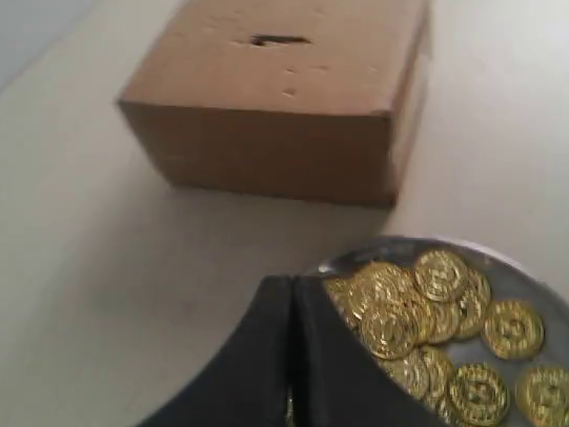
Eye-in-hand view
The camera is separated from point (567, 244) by 32.6cm.
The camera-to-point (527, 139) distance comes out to 37.2cm.
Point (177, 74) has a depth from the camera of 35.3cm.
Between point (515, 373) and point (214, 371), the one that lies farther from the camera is point (515, 373).
